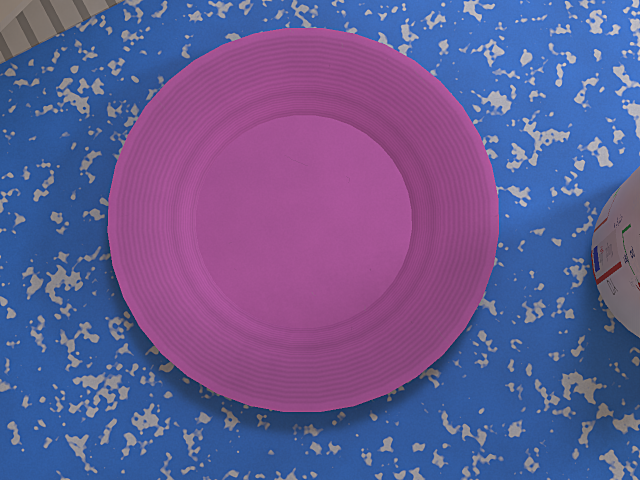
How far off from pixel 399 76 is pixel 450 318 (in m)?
0.10

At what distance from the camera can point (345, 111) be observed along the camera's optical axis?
589 millimetres

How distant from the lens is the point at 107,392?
1.891 feet

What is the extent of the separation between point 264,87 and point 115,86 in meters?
0.07

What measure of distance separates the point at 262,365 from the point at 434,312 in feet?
0.24

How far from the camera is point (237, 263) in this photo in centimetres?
58.1

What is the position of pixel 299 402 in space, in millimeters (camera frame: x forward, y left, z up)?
(560, 8, -65)

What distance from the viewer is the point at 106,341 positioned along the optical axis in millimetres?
580

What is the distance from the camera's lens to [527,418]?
572mm

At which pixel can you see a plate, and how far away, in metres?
(303,219), 0.583 metres

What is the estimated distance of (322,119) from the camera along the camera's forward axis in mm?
591

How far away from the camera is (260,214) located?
0.58m

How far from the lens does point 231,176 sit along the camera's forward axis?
1.926 ft

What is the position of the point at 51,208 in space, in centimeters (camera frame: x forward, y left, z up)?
(59.0, 11.3, 1.3)

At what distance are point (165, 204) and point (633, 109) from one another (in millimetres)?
201
